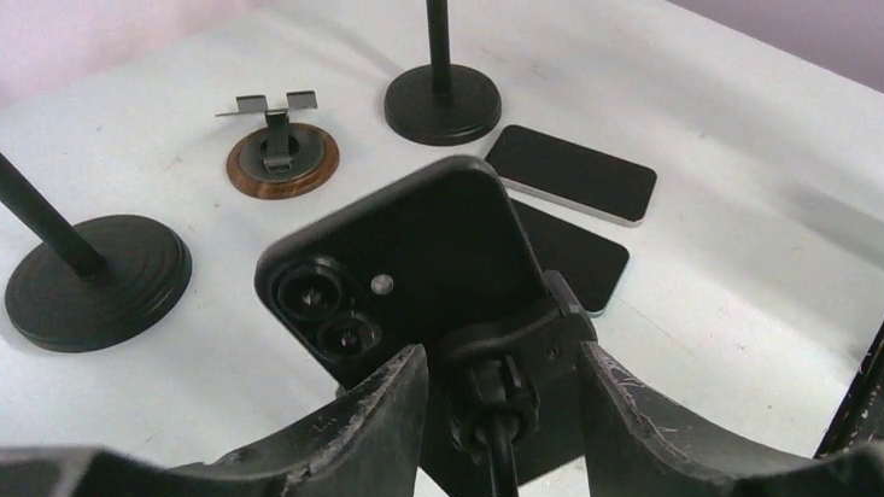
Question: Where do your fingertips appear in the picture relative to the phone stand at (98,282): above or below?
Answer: below

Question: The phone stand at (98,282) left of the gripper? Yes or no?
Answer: yes

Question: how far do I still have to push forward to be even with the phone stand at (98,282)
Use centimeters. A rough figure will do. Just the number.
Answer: 15

